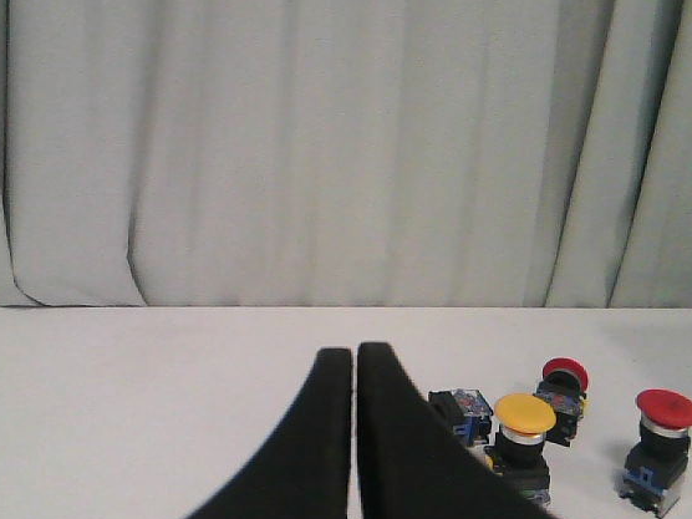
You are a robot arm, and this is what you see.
Operator: The spot at (202, 309) is how far from the camera?
A. 128.6 cm
B. 68.0 cm
C. 35.9 cm
D. 19.0 cm
Robot: B. 68.0 cm
Operator: How far does the camera sit from the yellow button at (524, 416)?
A. 19.1 cm
B. 38.7 cm
Robot: B. 38.7 cm
Operator: How far off is the spot at (428, 290) from whoever took this picture?
A. 34.6 cm
B. 69.6 cm
Robot: B. 69.6 cm
